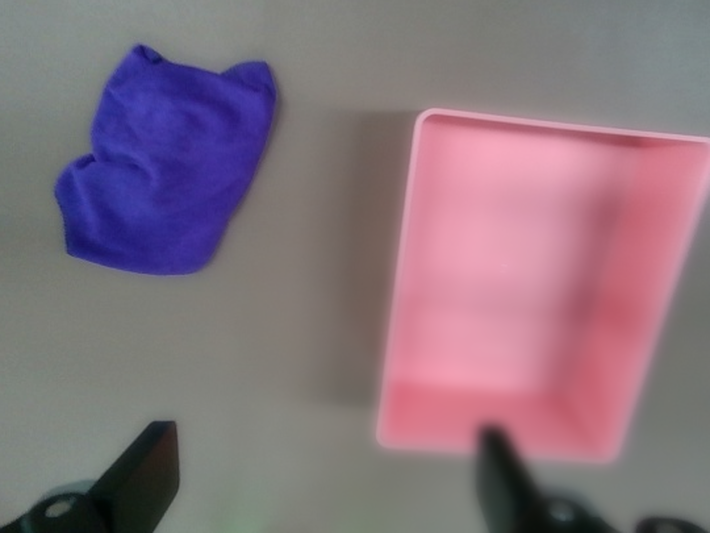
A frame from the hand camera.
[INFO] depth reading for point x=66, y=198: 51 cm.
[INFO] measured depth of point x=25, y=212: 53 cm.
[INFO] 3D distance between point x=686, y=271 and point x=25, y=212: 70 cm.
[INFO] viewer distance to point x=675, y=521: 10 cm.
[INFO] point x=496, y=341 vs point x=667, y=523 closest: Point x=667, y=523.
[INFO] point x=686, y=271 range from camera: 54 cm.
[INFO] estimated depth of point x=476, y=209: 51 cm.
